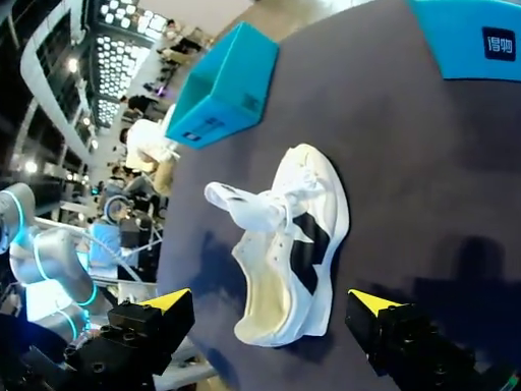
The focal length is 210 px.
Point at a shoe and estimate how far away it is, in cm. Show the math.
Pixel: (295, 222)
Edge pixels: (234, 257), (346, 233)
Span in the image = √((346 − 234)² + (257 − 233)²) = 115 px
Physical span ≈ 15.1 cm
Distance from the camera = focal length × physical span / span in the image = 210 × 15.1 / 115 = 27.6 cm
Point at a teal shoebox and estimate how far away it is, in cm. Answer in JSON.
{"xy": [223, 97], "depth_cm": 40.3}
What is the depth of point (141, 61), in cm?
467.4
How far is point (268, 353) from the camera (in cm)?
33.9
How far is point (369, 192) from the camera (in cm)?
26.8
